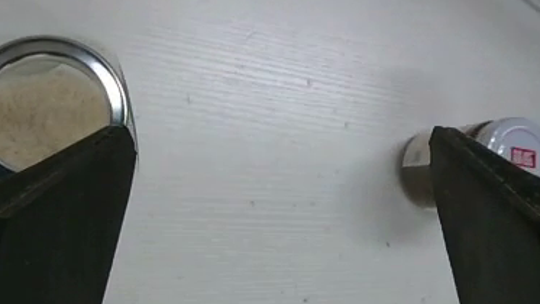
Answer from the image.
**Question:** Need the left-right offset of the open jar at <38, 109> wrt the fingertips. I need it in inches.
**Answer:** About 5.7 in to the left, I think.

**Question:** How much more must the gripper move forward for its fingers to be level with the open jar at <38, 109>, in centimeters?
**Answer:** I'd say 10.6 cm.

